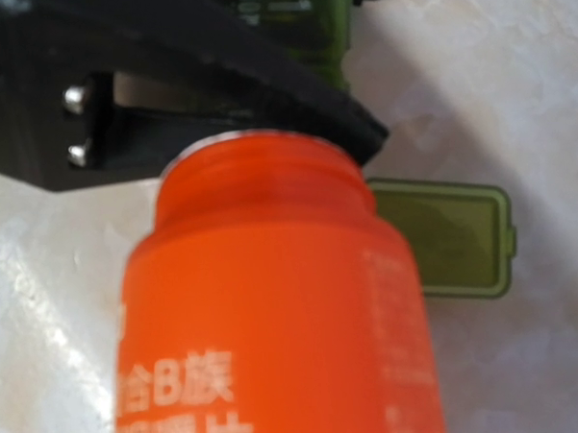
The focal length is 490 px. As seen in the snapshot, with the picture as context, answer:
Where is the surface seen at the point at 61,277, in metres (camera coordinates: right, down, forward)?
(-0.073, 0.020, 0.147)

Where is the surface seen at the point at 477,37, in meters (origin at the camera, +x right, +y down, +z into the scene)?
(0.059, -0.056, 0.144)

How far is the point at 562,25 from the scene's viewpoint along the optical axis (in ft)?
0.464

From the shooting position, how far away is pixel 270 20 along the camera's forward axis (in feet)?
0.411

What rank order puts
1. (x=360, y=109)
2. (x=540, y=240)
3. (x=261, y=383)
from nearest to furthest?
(x=261, y=383) < (x=360, y=109) < (x=540, y=240)

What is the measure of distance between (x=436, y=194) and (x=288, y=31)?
5.7 centimetres

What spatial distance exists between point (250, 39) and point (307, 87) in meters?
0.014

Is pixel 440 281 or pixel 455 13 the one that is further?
pixel 455 13

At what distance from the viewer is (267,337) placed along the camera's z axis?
5.6 centimetres

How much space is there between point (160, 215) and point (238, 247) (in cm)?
2.4

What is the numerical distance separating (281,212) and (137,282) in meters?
0.023

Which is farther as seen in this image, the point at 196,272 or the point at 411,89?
the point at 411,89

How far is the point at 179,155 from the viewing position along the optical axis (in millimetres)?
109

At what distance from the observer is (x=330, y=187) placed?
76 mm

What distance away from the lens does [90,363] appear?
14.3 cm

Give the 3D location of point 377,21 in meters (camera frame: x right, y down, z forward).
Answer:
(0.028, -0.062, 0.148)

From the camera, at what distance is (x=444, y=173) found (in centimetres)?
14.0

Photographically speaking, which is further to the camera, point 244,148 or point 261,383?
point 244,148

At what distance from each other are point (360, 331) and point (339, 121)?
50 millimetres

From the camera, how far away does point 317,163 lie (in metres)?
0.077

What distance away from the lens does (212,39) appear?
77 millimetres

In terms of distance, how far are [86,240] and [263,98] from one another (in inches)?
3.51

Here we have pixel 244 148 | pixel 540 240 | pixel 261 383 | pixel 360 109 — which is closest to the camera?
pixel 261 383
